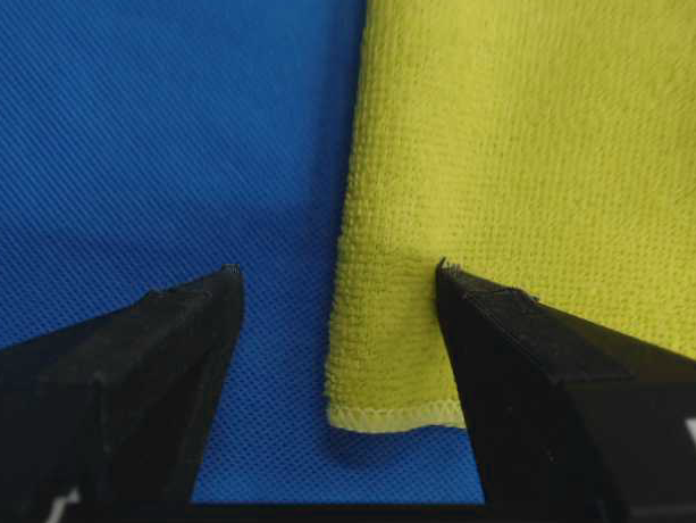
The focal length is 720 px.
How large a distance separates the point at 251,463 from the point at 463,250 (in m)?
0.065

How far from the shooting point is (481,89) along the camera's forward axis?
0.538ft

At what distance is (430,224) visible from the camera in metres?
0.157

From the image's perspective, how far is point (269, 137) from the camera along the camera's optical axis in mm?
158

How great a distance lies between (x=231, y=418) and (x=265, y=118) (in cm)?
6.5

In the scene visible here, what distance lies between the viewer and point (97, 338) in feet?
0.357

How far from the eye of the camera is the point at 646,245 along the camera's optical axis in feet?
0.555

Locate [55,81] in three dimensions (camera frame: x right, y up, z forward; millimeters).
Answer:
(-62, 38, 153)

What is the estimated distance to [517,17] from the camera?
0.168 metres

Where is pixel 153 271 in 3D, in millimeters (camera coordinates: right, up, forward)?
(-41, -2, 152)

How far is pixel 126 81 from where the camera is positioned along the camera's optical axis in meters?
0.154

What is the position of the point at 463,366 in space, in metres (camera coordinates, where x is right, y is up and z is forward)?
(0.023, -0.021, 0.144)

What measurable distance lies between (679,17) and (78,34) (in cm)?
13.8

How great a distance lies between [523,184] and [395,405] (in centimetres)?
5.8

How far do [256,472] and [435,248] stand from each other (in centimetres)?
6.1

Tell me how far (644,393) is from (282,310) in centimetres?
8.3

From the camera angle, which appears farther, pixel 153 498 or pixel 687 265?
pixel 687 265

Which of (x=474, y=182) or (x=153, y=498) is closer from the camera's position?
(x=153, y=498)

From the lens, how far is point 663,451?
8.7cm

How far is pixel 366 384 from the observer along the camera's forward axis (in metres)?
0.152
